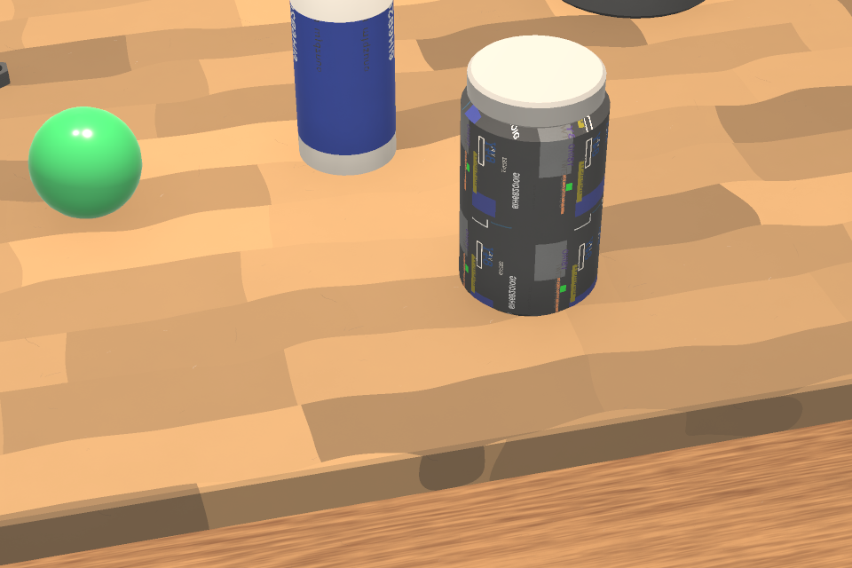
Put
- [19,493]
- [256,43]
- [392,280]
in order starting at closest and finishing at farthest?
[19,493] < [392,280] < [256,43]

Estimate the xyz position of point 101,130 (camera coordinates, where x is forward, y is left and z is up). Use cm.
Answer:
(94.5, 18.6, 8.8)

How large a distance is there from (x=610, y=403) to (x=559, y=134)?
141mm

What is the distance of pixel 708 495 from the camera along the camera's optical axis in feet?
6.804

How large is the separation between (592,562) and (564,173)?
3.983 feet

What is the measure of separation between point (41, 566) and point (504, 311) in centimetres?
123.8

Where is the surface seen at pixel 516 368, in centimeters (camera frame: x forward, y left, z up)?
(87.3, -4.8, -4.5)

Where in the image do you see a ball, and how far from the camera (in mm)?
[85,162], 938 mm

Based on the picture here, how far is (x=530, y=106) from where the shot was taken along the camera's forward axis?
0.822 metres

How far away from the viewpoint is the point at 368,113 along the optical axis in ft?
3.259

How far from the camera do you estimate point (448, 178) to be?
1013 millimetres

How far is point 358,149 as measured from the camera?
3.301ft

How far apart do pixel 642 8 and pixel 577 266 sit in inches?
13.25

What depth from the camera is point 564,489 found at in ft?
6.836

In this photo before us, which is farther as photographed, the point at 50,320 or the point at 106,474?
the point at 50,320

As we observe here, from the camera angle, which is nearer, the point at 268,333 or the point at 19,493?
the point at 19,493

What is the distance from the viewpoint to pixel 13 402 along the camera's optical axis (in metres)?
0.854

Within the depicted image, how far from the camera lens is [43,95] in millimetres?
1093
